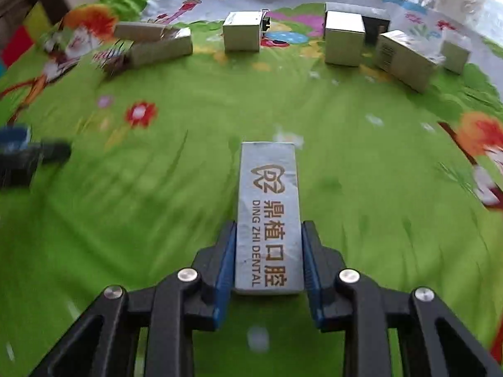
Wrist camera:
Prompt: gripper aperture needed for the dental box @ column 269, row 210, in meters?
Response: 0.028 meters

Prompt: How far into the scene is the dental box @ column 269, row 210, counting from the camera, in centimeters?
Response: 11.3 centimeters

